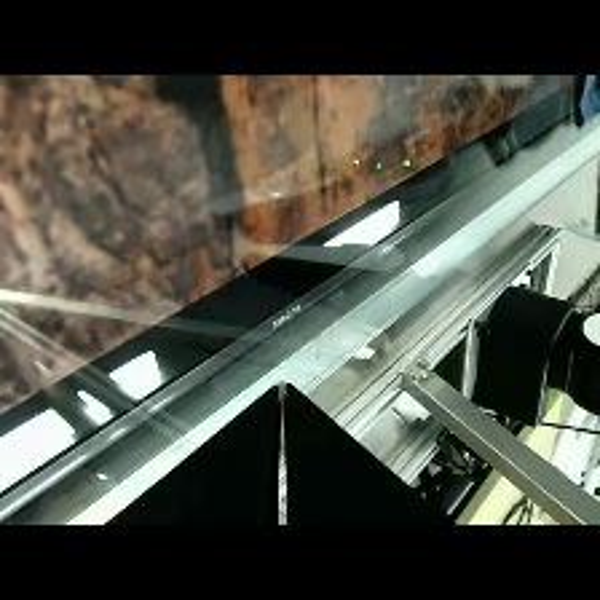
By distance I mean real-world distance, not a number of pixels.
The point at [379, 314] and the point at [135, 480] sit about 9.8 inches from each other.
Weighing the point at [384, 304] against the point at [435, 322] for camera distance, the nearer is the point at [384, 304].
By my estimate, the point at [135, 480] is 14.3 inches from the camera.
Between the point at [523, 159] and the point at [379, 314], the nearer to the camera turns out to be the point at [379, 314].
Checking the point at [547, 333] against the point at [245, 145], the one with less depth is the point at [245, 145].
